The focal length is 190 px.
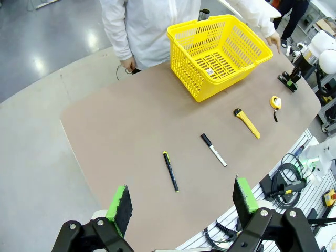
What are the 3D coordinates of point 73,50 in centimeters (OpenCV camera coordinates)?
(-102.8, -85.8, 180.6)

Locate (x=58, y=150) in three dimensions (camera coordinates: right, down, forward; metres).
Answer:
(-0.880, 0.185, 1.374)

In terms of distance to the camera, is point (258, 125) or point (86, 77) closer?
point (258, 125)

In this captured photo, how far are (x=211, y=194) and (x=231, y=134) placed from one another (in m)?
0.229

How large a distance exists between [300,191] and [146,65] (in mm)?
1038

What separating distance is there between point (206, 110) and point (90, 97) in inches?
16.85

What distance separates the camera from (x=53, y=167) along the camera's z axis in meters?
1.312

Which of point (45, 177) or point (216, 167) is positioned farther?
point (45, 177)

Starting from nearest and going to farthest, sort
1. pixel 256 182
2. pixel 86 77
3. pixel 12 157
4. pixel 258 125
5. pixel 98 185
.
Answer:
1. pixel 98 185
2. pixel 256 182
3. pixel 258 125
4. pixel 12 157
5. pixel 86 77

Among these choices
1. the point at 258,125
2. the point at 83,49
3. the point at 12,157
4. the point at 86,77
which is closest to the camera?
the point at 258,125

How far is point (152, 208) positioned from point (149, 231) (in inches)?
2.88

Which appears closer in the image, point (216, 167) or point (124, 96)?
point (216, 167)

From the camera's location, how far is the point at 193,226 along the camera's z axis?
532 mm

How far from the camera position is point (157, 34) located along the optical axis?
30.86 inches

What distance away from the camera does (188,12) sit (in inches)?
29.63

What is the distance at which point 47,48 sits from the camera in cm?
177.6

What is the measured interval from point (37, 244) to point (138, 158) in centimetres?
134.2

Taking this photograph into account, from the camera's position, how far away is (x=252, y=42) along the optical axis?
670 millimetres

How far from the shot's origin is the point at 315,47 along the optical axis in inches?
22.86

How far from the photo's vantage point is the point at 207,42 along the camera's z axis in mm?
735

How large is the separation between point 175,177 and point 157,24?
0.620m

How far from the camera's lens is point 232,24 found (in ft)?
2.250

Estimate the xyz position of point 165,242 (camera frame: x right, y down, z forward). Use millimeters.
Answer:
(-5, 347, 501)
